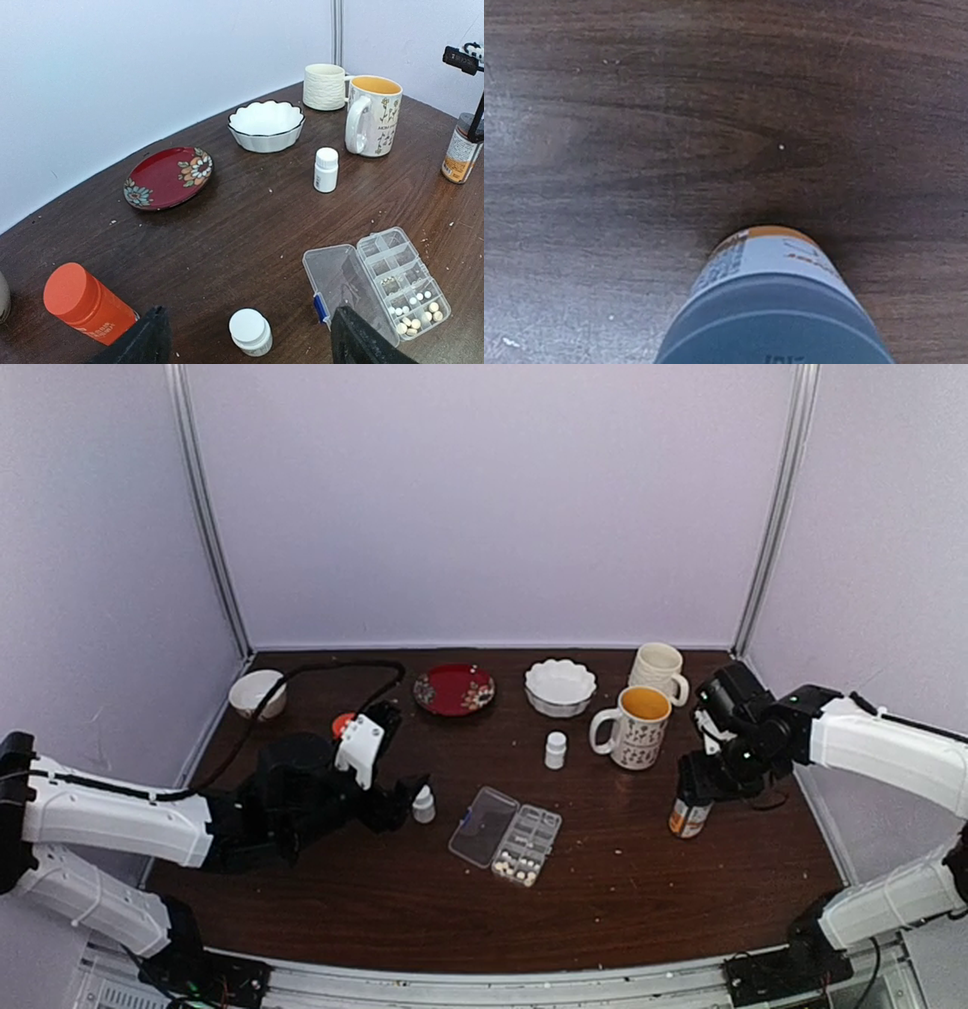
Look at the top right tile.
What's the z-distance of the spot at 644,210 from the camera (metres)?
About 0.183 m.
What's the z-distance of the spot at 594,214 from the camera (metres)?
About 0.185 m.
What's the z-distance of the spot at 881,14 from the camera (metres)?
About 0.174 m.
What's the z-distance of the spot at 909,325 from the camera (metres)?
About 0.180 m.
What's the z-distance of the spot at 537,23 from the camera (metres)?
About 0.183 m.
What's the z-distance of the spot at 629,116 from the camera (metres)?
About 0.182 m.
